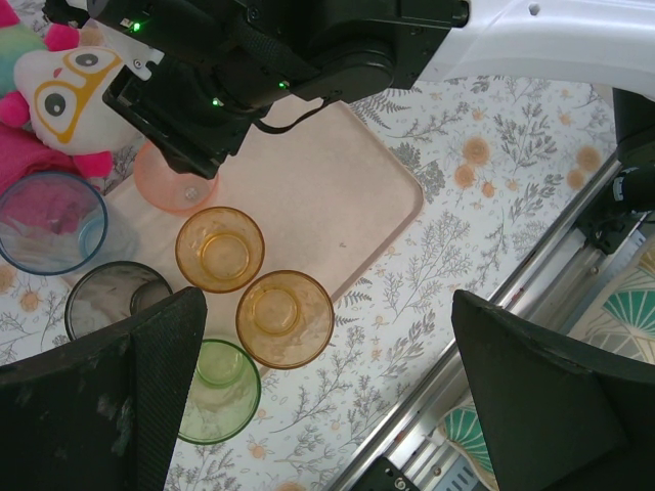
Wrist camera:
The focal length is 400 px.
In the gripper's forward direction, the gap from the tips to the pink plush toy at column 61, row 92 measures 273 mm.
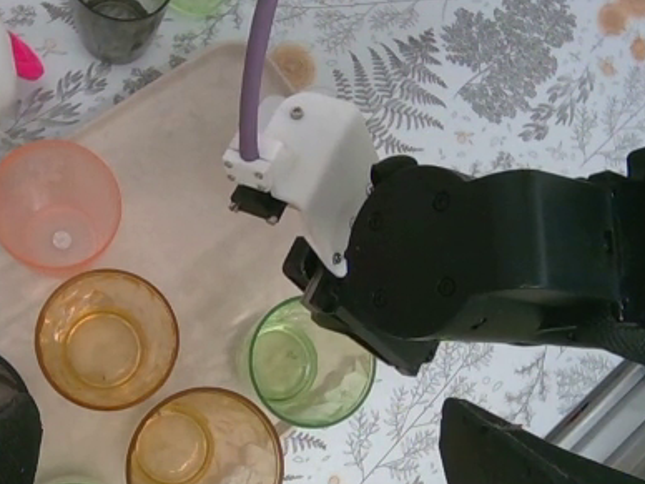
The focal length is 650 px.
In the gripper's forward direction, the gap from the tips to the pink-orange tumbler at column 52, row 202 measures 283 mm.
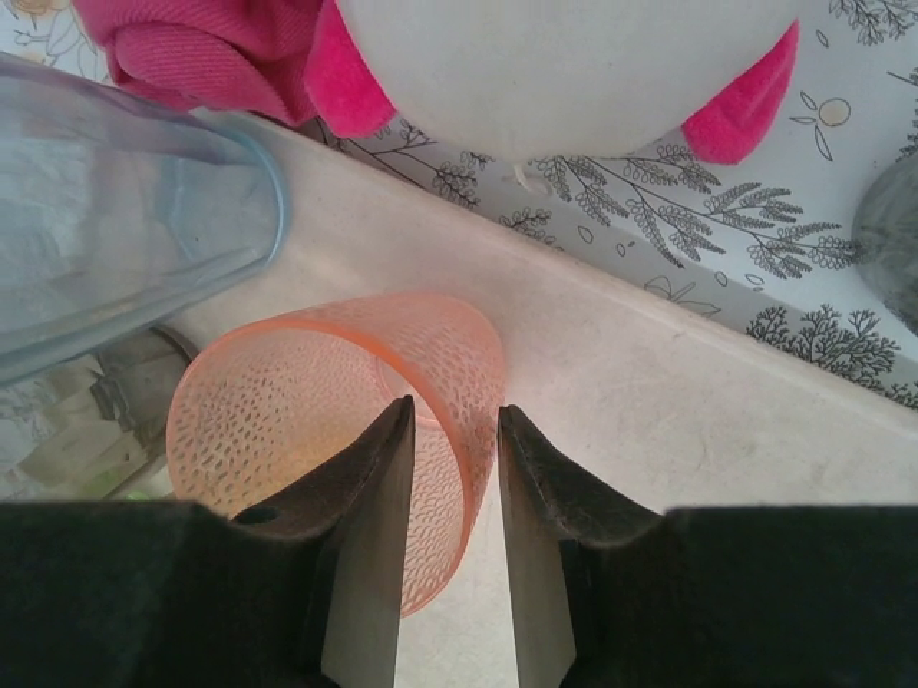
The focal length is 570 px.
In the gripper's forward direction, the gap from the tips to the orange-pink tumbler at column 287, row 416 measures 10 mm.
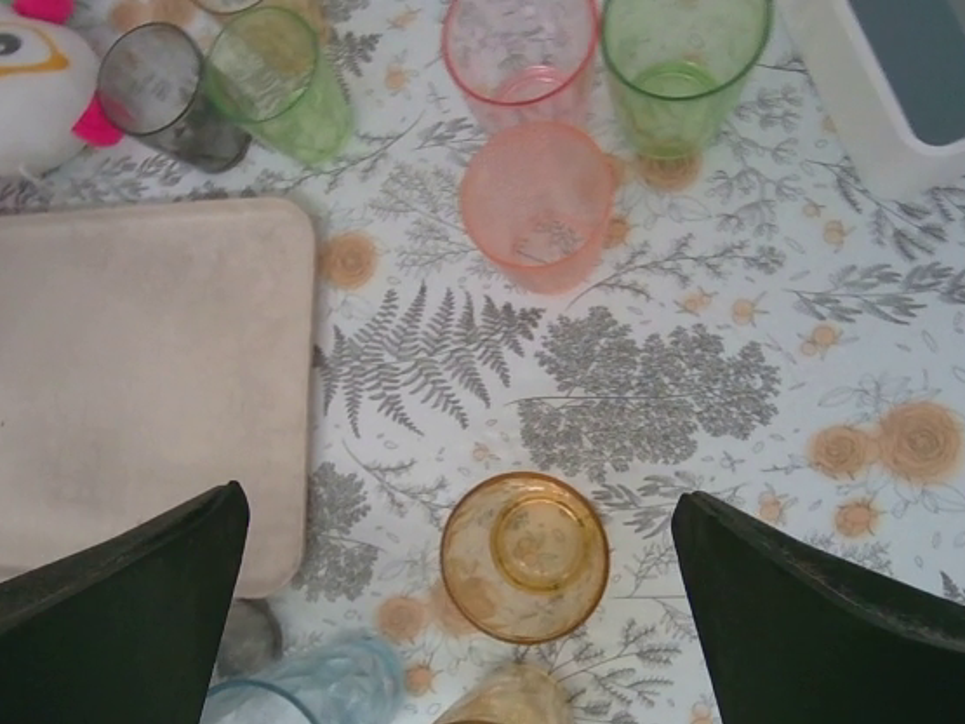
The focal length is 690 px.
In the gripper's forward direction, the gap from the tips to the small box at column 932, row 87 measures 268 mm.
